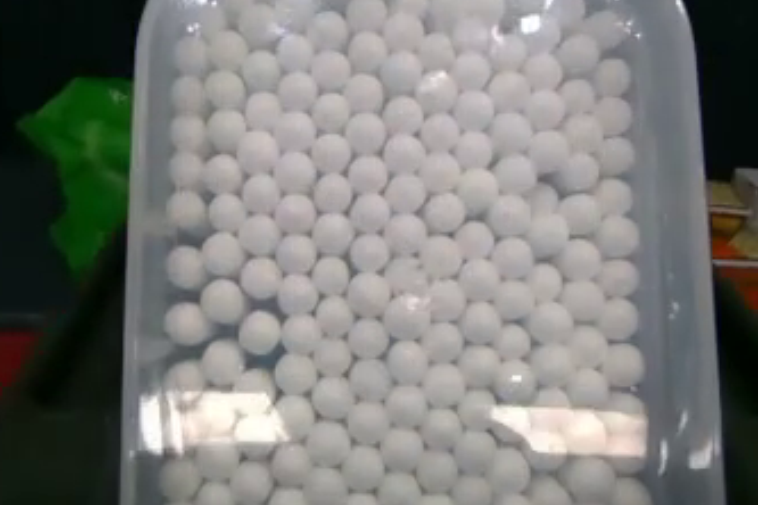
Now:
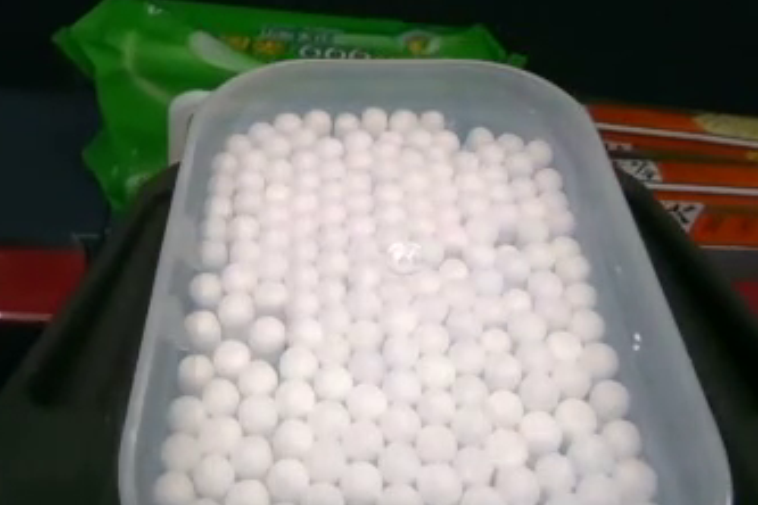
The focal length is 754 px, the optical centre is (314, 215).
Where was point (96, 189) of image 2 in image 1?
[64, 270]
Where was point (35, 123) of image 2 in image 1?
[3, 194]
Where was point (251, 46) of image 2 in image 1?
hidden
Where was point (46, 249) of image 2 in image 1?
[12, 331]
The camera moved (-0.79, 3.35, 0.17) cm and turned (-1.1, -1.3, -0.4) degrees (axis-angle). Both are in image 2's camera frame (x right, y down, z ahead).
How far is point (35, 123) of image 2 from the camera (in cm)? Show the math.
In image 1: (3, 194)
Lens distortion: small
Without the rotation = (3, 194) rotated by (1.1, 1.3, 0.4) degrees = (23, 178)
Parallax in y = 178 - 123 = 55 px
Pixels from centre = 178 - 215 = -37 px
Depth = (focal length * move down - pixels from centre * move ahead) / parallax = (754 * 3.35 - (-37) * 0.17) / 55 = (2525.9 - (-6.29)) / 55 = 2532.19 / 55 = 46.0 cm
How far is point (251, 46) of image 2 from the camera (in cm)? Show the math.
In image 1: hidden, so can't triangulate
Depth ~ 35.5 cm
